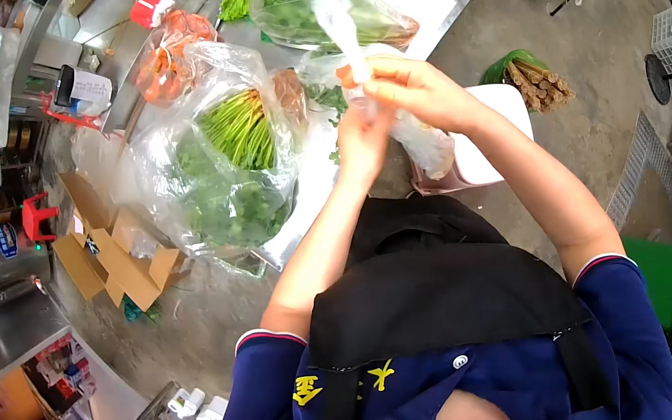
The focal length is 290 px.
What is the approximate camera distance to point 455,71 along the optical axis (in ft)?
4.034

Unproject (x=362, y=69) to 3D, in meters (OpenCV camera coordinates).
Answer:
(0.022, -0.129, 0.243)

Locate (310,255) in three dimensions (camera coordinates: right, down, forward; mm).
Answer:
(-31, 54, 340)

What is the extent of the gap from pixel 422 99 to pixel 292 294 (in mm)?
257

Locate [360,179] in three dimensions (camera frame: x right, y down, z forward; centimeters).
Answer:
(2.8, -3.5, 33.1)

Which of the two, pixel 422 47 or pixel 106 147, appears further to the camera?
pixel 106 147

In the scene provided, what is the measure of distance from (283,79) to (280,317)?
1.465 ft

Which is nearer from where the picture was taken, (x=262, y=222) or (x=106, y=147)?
(x=262, y=222)

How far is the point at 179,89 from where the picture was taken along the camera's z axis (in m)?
0.570

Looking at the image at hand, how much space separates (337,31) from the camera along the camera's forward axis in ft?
0.748

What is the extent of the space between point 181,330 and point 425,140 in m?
1.945

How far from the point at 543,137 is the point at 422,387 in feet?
5.928

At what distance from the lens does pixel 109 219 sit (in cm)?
123.4

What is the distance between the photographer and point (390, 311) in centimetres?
21.7

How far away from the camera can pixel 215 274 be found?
1.494 metres

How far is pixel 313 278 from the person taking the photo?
33.7 cm

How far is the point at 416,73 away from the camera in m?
0.232

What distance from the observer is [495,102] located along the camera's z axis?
76.4cm

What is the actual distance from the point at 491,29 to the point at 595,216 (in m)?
1.534

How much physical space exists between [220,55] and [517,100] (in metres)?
0.858
